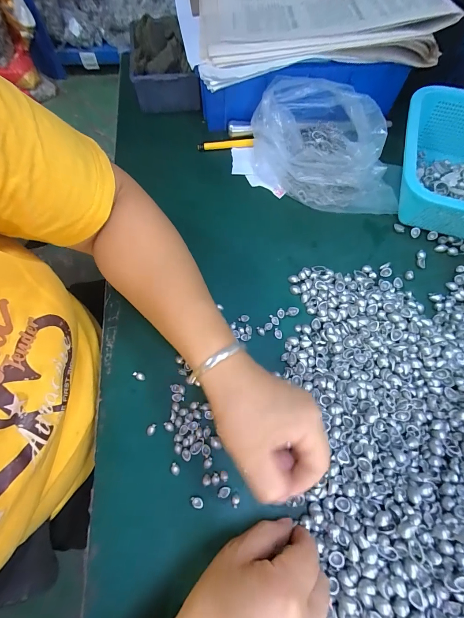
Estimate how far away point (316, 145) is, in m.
0.343
